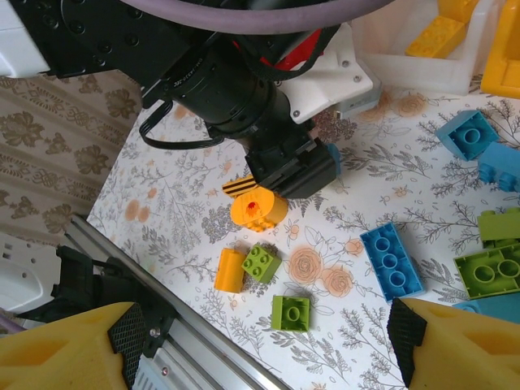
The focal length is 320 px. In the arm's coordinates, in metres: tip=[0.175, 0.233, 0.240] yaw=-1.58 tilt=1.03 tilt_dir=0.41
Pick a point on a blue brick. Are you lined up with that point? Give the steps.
Blue brick: at (396, 274)
Where the gripper would land, going straight down: (419, 336)
Gap right in the image ≈ -0.004 m
Gap up in the image ≈ 0.049 m
Image right, in the arm's axes = (cos(yaw), sin(yaw)) = (cos(-1.58), sin(-1.58)) = (-0.009, -1.000)
Image up, in the arm's axes = (-sin(yaw), cos(yaw)) = (1.000, -0.009)
Move = gap right · image right + gap up · image up = -0.004 · (-0.009, -1.000) + 0.049 · (1.000, -0.009) = (0.049, 0.004) m
Goal = tip + move = (0.175, 0.233) + (0.049, 0.004) = (0.224, 0.237) m
Distance to move = √(0.049² + 0.004²) = 0.049 m
Lined up (within 0.02 m)? 0.049 ≥ 0.02, so no
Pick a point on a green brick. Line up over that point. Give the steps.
Green brick: at (289, 316)
Where the gripper would land, going straight down: (419, 336)
Gap right in the image ≈ -0.112 m
Gap up in the image ≈ 0.022 m
Image right, in the arm's axes = (cos(yaw), sin(yaw)) = (cos(-1.58), sin(-1.58)) = (-0.009, -1.000)
Image up, in the arm's axes = (-sin(yaw), cos(yaw)) = (1.000, -0.009)
Move = gap right · image right + gap up · image up = -0.112 · (-0.009, -1.000) + 0.022 · (1.000, -0.009) = (0.023, 0.112) m
Goal = tip + move = (0.175, 0.233) + (0.023, 0.112) = (0.198, 0.345) m
Distance to move = √(0.023² + 0.112²) = 0.114 m
Lined up before the move (within 0.02 m)? 0.114 ≥ 0.02, so no
